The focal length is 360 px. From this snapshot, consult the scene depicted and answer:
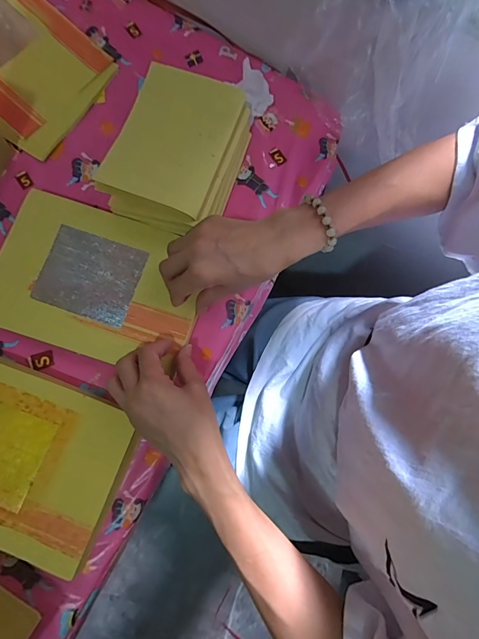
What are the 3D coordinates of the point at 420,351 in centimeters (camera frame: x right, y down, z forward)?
(13.8, 2.5, 27.3)

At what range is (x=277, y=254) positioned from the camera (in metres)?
0.328

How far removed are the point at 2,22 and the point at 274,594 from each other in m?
0.721

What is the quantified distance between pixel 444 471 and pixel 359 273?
72.5 cm

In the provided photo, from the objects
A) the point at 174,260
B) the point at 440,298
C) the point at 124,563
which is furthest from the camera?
the point at 124,563

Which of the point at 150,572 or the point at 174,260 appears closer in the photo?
the point at 174,260

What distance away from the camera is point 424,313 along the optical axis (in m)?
0.303

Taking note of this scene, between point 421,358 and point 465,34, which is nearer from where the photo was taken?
point 421,358

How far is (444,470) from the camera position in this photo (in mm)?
211

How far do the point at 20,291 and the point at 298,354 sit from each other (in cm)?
38.0

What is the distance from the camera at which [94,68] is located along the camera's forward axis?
0.459 m

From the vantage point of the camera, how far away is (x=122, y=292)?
39.8 centimetres

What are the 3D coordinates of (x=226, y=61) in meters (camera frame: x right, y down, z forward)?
(-0.017, -0.339, 0.469)

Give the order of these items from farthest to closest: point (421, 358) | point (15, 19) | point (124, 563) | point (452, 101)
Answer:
1. point (124, 563)
2. point (15, 19)
3. point (452, 101)
4. point (421, 358)

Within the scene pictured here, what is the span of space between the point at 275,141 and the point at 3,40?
38.2 cm

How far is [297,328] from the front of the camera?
56.7 centimetres

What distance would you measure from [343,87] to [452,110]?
0.444 ft

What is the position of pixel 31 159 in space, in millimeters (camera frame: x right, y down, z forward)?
(-255, -196, 437)

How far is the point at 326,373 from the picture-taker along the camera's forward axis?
1.518 ft

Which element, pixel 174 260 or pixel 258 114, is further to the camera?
pixel 258 114

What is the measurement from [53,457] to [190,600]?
3.128ft

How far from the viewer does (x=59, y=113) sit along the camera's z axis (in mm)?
446

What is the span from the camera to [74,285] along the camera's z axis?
0.395 metres
